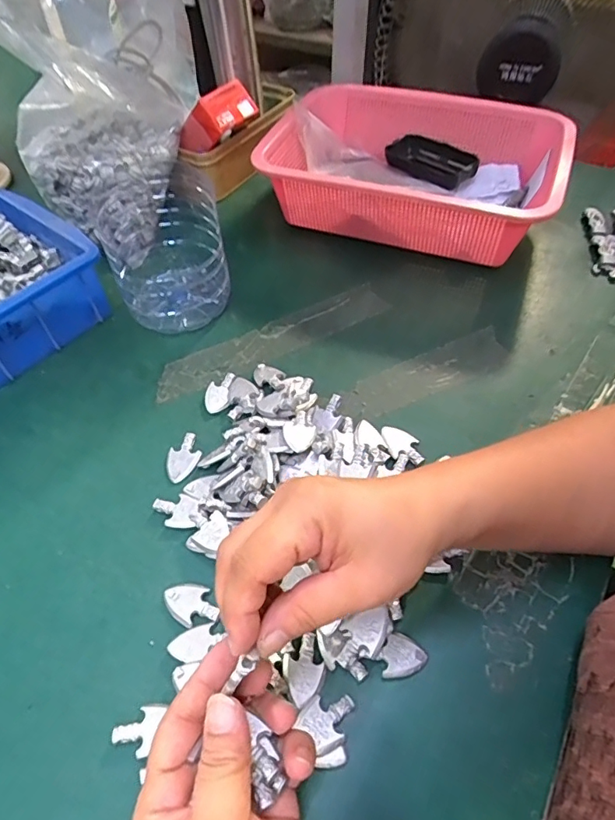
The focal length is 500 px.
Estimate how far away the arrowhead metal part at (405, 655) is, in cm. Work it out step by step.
Endpoints: (377, 658), (428, 658)
Physical size ~ 3.0 cm
Size in the image = 428 - 377 = 51 px
Depth = focal length * physical size / size in the image = 500 * 3.0 / 51 = 29.4 cm
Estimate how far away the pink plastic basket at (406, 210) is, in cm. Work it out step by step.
Endpoints: (254, 147), (565, 198)
Physical size ~ 34.7 cm
Size in the image = sqrt((565 - 254)**2 + (198 - 147)**2) = 315 px
Depth = focal length * physical size / size in the image = 500 * 34.7 / 315 = 55.1 cm
